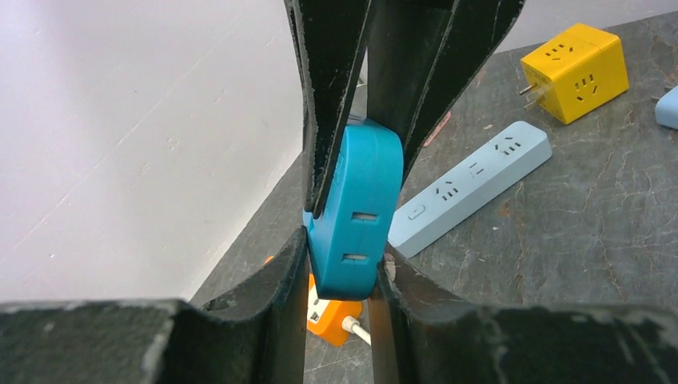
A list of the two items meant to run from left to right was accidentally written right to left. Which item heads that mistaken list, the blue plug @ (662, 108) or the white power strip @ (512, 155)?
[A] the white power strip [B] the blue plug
B
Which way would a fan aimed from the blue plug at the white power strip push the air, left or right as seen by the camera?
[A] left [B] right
A
